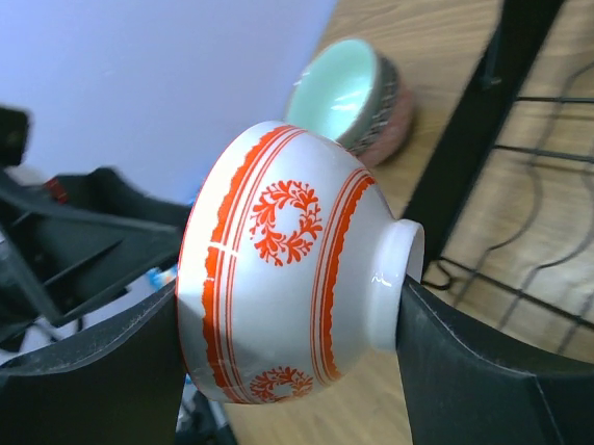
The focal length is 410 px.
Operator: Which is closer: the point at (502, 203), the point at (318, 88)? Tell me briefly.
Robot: Closer: the point at (502, 203)
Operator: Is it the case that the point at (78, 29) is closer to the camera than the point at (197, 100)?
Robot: Yep.
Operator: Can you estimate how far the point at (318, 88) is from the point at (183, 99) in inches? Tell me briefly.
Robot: Estimated: 11.7 in.
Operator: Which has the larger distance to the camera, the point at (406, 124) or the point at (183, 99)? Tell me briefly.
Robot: The point at (183, 99), by depth.
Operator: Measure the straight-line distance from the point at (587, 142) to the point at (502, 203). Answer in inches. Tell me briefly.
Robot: ~2.6 in
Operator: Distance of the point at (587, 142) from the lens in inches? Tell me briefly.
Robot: Roughly 10.3 in.
